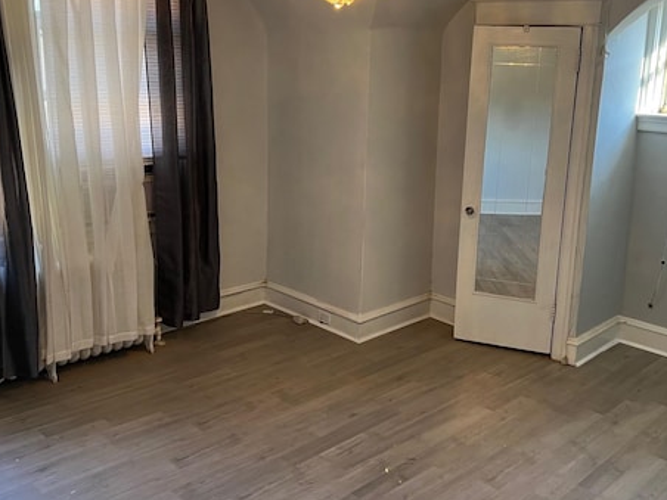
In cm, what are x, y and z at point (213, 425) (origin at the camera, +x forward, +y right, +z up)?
(363, -59, -87)

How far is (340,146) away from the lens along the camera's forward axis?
4.52 metres

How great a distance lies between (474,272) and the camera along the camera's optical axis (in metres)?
4.53

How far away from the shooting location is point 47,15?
369 centimetres

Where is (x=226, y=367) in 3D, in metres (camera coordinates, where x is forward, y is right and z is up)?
(4.25, -0.62, -0.68)

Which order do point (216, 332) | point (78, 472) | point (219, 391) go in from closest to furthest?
point (78, 472) → point (219, 391) → point (216, 332)

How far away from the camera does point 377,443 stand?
137 inches

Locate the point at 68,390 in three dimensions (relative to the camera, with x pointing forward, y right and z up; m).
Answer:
(3.98, -1.42, -0.75)

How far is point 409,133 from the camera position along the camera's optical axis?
460cm

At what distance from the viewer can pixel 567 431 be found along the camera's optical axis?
3583mm

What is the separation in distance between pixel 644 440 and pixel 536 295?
3.66ft

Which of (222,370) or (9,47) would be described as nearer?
(9,47)

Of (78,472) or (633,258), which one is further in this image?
(633,258)

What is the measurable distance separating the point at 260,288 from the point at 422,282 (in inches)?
46.5

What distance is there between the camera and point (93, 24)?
152 inches

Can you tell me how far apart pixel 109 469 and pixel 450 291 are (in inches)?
101

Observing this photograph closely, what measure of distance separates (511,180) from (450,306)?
1.07m

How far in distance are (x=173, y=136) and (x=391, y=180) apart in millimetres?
1373

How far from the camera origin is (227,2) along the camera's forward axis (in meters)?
4.54

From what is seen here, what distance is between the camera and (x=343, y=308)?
473 cm

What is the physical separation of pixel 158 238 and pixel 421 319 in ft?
6.10

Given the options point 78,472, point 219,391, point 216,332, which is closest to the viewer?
point 78,472
